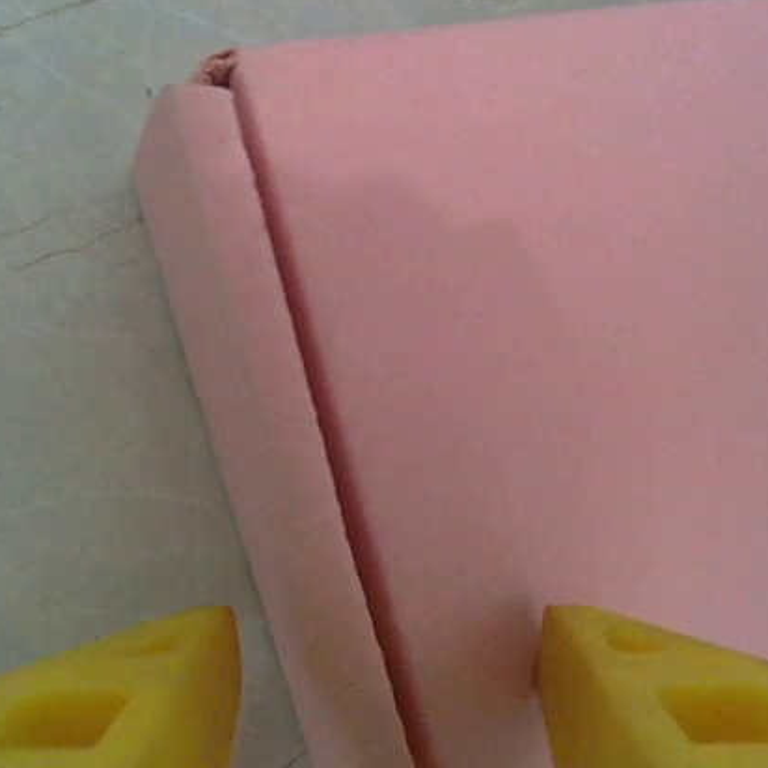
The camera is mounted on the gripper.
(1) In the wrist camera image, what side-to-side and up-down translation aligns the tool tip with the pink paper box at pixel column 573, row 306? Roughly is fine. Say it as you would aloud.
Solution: right: three centimetres, then up: four centimetres
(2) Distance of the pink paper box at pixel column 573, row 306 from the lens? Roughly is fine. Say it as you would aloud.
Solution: ten centimetres
